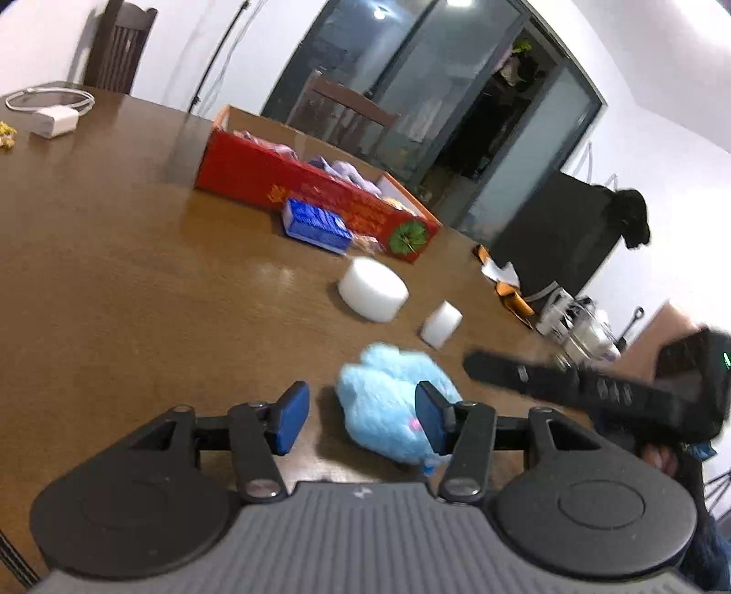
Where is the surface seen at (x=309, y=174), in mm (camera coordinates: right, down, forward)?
(-60, -145, 356)

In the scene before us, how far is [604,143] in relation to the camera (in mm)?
2201

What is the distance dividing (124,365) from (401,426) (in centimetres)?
14.6

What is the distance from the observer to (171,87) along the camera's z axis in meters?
1.377

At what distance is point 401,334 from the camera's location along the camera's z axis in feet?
1.039

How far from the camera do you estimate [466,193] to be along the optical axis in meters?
2.616

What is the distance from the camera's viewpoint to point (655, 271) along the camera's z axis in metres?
1.864

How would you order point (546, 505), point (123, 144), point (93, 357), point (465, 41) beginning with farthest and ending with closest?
point (465, 41)
point (123, 144)
point (93, 357)
point (546, 505)

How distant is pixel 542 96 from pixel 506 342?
257.6cm

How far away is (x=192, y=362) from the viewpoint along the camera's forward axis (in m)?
0.170

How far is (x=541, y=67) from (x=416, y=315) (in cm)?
320.2

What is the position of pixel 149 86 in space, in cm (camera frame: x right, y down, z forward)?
(-104.0, -106.7, 115.3)

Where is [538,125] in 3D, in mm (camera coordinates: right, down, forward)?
(1383, -1423, 2170)

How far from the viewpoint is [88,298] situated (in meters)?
0.154

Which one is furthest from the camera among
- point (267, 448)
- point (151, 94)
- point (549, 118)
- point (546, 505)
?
point (549, 118)

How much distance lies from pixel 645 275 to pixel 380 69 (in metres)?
2.394

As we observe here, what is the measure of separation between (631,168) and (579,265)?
2584mm

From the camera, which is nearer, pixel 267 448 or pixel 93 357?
pixel 267 448

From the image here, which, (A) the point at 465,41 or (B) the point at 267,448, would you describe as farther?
(A) the point at 465,41

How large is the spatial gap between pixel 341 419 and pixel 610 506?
169 mm

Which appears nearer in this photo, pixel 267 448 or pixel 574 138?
pixel 267 448

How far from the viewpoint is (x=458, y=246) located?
2.589 feet

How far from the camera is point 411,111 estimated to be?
200.2 cm
